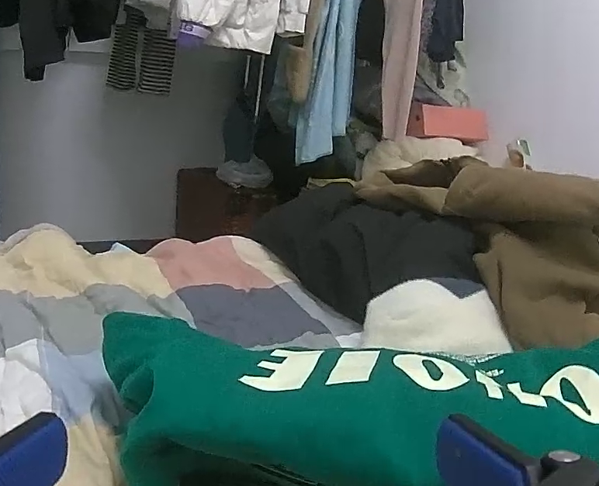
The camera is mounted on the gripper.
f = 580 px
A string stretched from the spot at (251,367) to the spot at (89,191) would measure 2.300 meters.
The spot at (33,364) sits 0.654 meters from the camera.
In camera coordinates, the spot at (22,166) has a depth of 2.411 meters.
